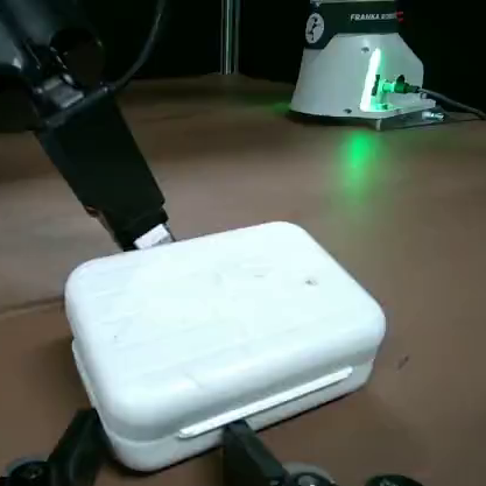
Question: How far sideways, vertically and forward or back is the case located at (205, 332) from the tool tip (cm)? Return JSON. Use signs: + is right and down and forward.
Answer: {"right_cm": 1, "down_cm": -4, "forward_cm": -1}

